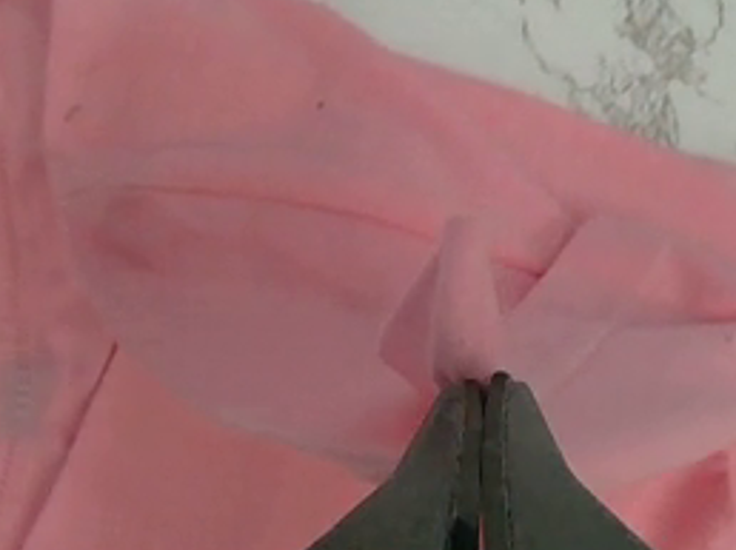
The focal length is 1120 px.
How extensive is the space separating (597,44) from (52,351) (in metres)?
0.178

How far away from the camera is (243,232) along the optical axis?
0.273 metres

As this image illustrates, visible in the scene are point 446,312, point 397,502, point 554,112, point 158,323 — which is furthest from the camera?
point 554,112

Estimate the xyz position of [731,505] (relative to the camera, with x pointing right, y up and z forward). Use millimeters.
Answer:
(103, -66, 309)

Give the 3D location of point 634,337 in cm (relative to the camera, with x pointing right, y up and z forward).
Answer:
(7.4, -1.8, 30.7)

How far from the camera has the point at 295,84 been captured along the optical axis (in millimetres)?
287

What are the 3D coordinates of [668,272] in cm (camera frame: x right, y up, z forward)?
(8.6, 0.1, 31.4)

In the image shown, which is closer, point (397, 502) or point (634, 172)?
point (397, 502)

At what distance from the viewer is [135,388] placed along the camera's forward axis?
265 mm

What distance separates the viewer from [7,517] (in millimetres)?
252

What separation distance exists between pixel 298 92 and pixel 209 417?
0.276ft

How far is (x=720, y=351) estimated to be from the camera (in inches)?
12.17

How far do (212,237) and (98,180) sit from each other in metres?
0.029

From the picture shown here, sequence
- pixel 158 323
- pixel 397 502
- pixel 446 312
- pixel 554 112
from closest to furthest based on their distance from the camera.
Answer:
pixel 397 502 → pixel 446 312 → pixel 158 323 → pixel 554 112

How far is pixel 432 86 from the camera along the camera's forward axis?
0.302 metres

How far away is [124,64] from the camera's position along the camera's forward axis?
272 millimetres

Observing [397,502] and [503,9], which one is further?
[503,9]

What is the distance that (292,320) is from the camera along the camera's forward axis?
276mm

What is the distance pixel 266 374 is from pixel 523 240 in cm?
8.1

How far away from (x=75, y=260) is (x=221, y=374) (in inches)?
1.65

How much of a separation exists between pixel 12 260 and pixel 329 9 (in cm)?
10.2

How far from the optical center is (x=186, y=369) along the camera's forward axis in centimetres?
26.6
